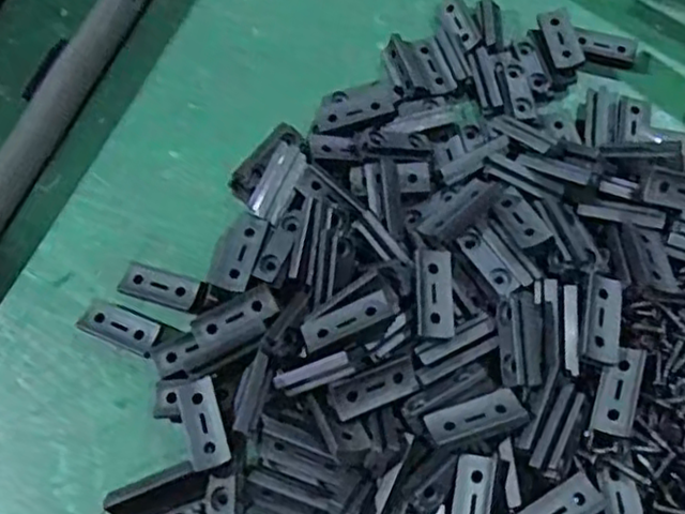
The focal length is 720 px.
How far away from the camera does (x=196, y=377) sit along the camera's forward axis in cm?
28.4

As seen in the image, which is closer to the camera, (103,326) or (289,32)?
(103,326)

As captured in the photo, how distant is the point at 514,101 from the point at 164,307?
18.2 centimetres

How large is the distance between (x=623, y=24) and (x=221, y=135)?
0.706ft

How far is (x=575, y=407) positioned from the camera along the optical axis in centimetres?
25.8

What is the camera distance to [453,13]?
0.366 meters

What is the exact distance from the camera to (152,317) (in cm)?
30.8

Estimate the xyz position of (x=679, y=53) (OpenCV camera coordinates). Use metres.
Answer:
(0.173, -0.105, 0.360)

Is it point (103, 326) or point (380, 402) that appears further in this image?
point (103, 326)

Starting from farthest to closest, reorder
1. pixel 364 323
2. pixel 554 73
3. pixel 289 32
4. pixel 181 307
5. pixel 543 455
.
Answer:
pixel 289 32 → pixel 554 73 → pixel 181 307 → pixel 364 323 → pixel 543 455

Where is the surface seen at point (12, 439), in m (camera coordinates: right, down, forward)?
(-0.133, 0.074, 0.300)

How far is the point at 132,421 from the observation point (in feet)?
0.976

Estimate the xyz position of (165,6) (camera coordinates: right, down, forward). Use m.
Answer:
(-0.095, -0.135, 0.395)

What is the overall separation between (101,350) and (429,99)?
0.617ft

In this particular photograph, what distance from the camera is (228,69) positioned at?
0.373 m

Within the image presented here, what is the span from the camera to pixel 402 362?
0.276 m

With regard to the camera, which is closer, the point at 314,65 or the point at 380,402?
the point at 380,402

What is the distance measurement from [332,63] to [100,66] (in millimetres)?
118

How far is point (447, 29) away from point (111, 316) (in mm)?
213

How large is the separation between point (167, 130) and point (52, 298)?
0.097 metres

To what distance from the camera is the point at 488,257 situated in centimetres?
28.9

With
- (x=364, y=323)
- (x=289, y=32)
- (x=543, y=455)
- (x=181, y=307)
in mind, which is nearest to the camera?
(x=543, y=455)

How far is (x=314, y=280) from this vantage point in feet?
0.971
